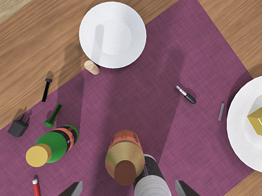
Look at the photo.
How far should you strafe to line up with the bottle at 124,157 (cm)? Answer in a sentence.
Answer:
Centering the tool tip on the bottle at 124,157 calls for a sideways translation of 0.8 centimetres to the left.
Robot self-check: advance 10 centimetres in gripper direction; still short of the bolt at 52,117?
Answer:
Yes
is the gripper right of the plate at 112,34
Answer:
Yes
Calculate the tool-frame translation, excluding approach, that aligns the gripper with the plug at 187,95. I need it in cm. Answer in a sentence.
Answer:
In the wrist camera view, aligning the jaws with the plug at 187,95 takes a move of 12.4 centimetres to the right and 6.6 centimetres up.
